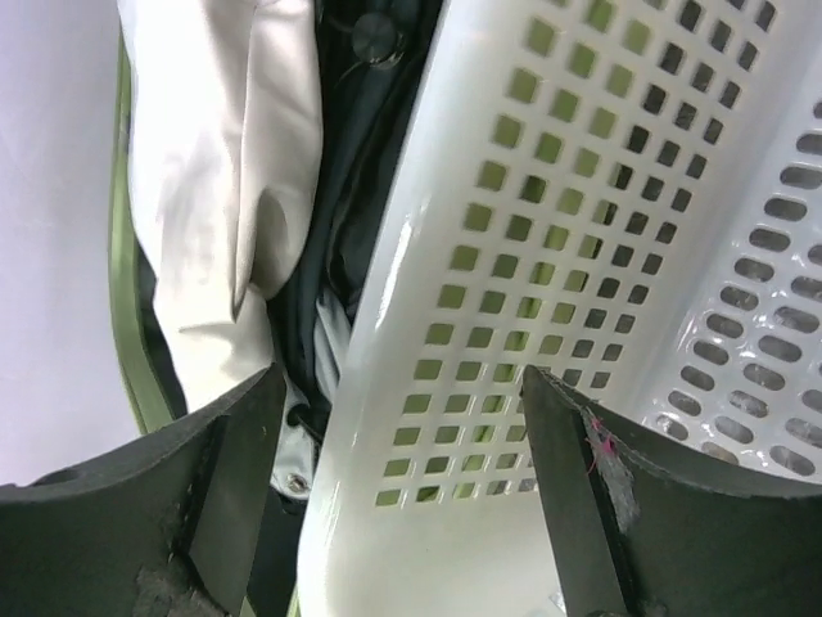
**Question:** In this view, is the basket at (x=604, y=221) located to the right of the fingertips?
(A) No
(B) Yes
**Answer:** (B)

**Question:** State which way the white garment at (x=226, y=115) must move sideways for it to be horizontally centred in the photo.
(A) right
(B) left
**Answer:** (A)

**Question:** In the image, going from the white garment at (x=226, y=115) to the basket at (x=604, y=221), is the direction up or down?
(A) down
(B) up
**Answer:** (A)

